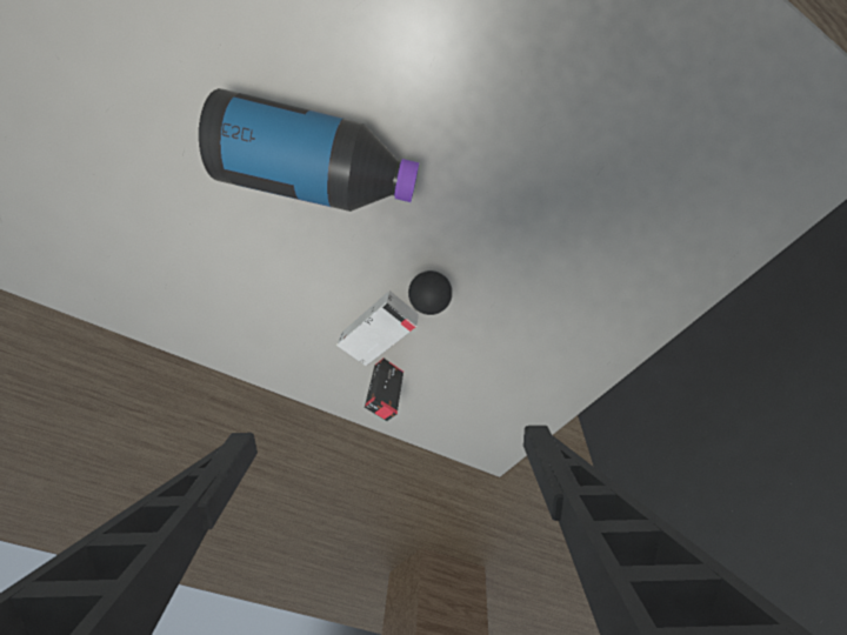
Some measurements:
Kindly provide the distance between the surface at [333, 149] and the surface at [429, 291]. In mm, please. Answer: 142
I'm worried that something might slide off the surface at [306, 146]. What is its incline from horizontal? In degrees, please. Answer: 31
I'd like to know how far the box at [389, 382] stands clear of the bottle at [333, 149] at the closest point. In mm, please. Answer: 192
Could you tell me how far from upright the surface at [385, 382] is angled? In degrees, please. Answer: 0
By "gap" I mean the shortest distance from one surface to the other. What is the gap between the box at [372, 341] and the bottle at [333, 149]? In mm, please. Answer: 100
